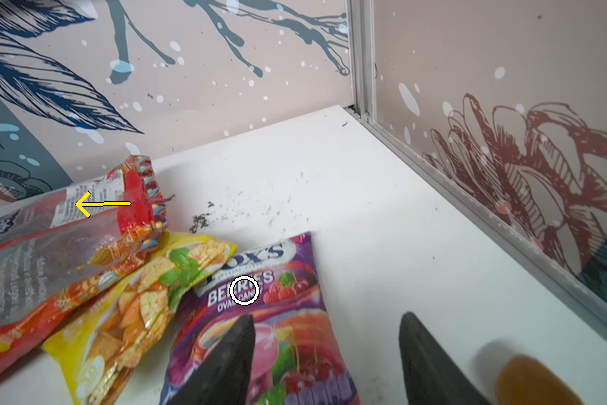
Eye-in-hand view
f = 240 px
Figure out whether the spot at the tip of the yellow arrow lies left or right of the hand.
Left, judging by the image.
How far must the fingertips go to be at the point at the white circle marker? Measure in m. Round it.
The fingertips are 0.12 m from the point at the white circle marker.
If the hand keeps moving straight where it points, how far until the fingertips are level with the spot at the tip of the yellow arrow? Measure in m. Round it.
Approximately 0.18 m.
